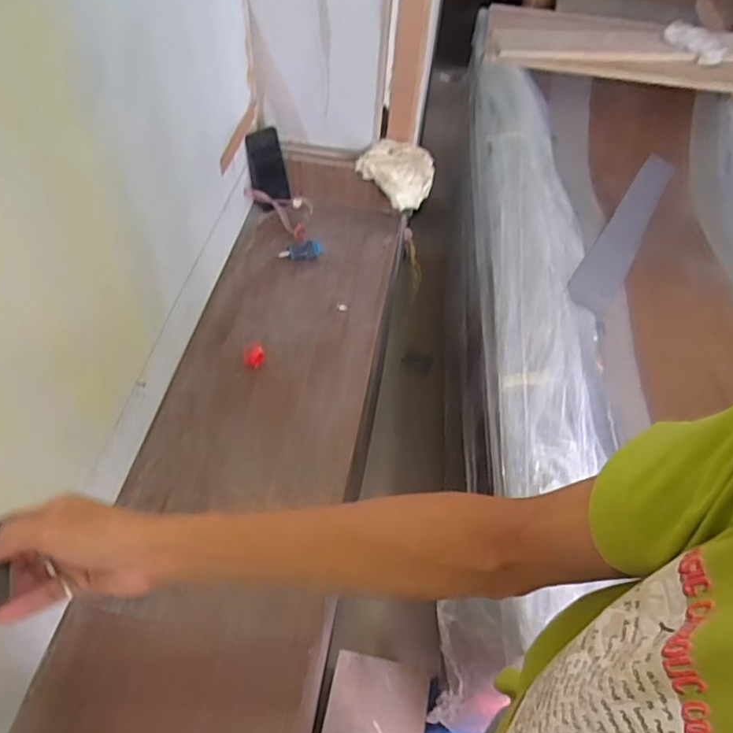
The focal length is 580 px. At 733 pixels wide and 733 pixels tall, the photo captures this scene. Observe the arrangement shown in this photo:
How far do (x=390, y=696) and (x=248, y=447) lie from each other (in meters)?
0.59

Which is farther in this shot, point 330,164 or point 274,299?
point 330,164

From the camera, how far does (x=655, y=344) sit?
1379mm

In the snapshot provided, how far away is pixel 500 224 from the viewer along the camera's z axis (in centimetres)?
119.6

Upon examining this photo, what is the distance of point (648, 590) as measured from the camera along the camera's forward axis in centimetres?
27.1

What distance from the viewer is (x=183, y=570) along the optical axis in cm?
38.3

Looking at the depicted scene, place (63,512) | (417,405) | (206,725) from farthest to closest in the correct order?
(417,405) → (206,725) → (63,512)

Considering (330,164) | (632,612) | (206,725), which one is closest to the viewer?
(632,612)

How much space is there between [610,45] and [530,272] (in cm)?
116.0

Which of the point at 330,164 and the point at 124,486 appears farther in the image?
the point at 330,164

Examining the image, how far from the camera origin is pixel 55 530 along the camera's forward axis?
1.227 feet

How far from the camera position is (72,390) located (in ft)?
2.62

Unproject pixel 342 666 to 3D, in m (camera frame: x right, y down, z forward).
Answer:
(-0.049, 0.605, 1.088)

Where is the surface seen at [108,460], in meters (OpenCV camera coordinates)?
(-0.384, 0.143, 0.839)

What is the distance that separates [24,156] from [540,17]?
174.7 cm

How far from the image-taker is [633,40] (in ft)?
6.48

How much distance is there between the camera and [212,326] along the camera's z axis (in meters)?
1.06

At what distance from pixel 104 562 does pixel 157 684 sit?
0.44 metres

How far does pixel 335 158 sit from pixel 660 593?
1.22 meters

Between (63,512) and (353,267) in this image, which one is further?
(353,267)

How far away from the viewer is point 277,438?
3.127 ft

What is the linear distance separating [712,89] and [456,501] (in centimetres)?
205.8

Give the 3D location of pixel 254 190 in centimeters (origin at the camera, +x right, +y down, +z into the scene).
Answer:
(-24.4, -36.9, 130.6)
